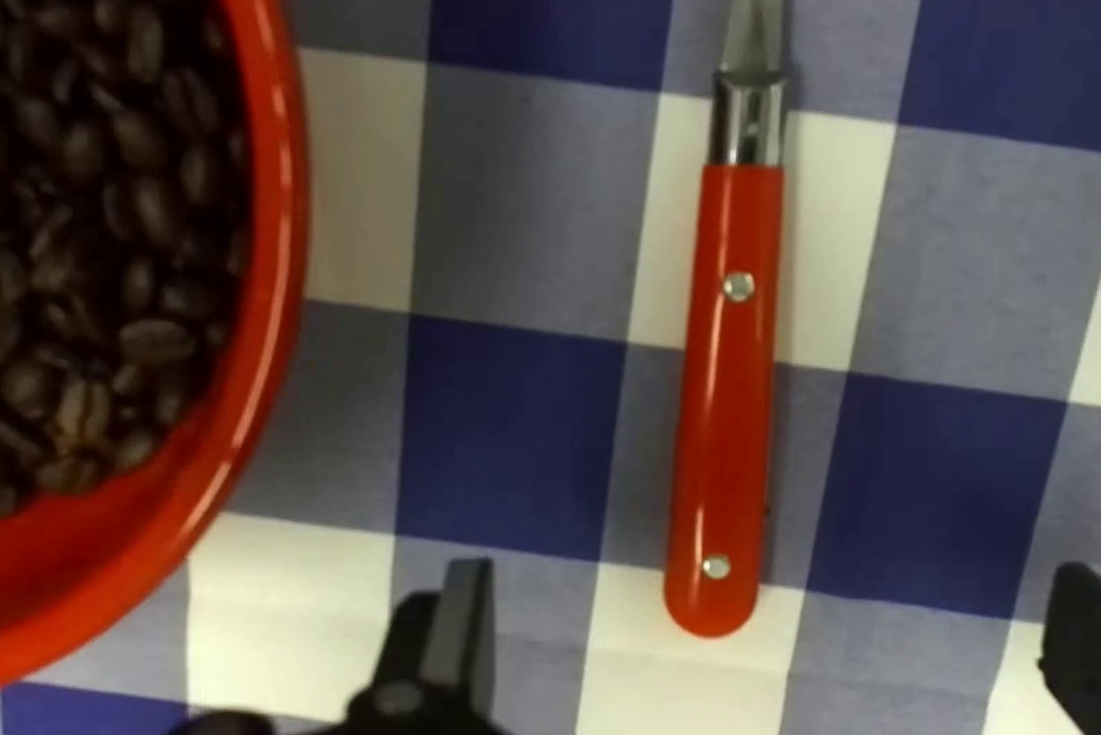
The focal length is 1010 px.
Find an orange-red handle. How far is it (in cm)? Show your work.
Pixel: (731, 331)
Opposite edges: (708, 634), (747, 166)
Apparent size = sqrt((747 - 708)^2 + (634 - 166)^2) = 470 px
Physical size ≈ 8.5 cm
Distance from the camera = focal length * physical size / apparent size = 1010 * 8.5 / 470 = 18.3 cm
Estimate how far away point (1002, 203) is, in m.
0.175
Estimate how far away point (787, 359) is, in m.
0.185
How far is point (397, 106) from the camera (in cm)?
17.5
